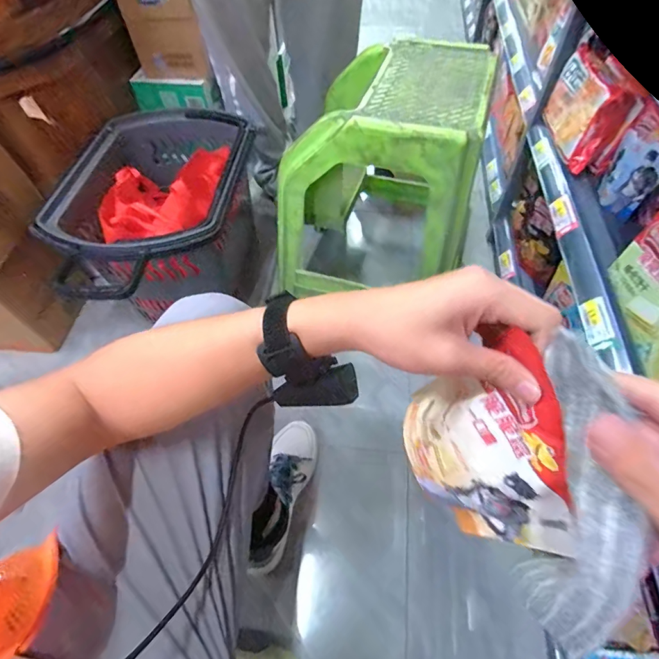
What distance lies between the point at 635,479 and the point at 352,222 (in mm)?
1130

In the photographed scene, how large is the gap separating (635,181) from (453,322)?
623 millimetres

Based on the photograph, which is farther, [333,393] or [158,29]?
[158,29]

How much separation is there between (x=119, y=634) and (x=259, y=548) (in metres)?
0.343

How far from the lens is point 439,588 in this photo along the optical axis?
758mm

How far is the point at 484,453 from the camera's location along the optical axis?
0.993 feet

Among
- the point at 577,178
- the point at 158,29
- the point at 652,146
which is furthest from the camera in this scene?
the point at 158,29

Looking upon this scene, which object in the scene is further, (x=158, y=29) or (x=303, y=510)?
(x=158, y=29)

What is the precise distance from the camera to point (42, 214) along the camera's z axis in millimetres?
766

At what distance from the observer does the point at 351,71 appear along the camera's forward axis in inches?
33.17

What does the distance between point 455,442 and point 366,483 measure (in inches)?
24.88

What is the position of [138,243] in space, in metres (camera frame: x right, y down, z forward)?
(-0.335, -0.151, 0.708)

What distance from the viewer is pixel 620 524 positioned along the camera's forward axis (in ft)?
0.641

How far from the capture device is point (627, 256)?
586 millimetres

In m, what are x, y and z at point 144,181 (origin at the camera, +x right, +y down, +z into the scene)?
(-0.449, -0.358, 0.980)

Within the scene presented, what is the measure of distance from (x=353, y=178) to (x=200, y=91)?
0.445m

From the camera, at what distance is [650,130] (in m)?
0.642

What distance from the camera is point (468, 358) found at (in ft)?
0.896

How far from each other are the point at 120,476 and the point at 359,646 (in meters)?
0.673

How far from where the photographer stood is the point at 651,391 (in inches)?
8.03

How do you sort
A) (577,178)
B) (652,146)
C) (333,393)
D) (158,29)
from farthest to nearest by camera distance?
(158,29) > (577,178) > (652,146) > (333,393)

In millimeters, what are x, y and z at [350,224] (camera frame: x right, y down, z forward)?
(64, -322, 1232)

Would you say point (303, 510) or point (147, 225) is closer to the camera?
point (147, 225)
